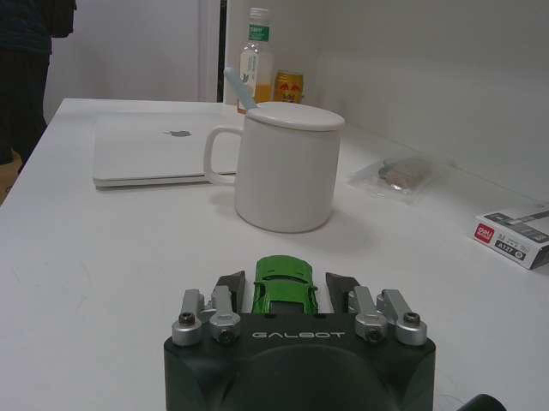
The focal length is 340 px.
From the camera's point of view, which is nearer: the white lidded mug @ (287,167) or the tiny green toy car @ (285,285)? tiny green toy car
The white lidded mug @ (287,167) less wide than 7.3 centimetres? No.
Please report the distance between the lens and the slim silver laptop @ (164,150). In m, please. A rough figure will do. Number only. 0.42
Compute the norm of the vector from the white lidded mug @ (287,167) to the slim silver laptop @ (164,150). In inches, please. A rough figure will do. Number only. 9
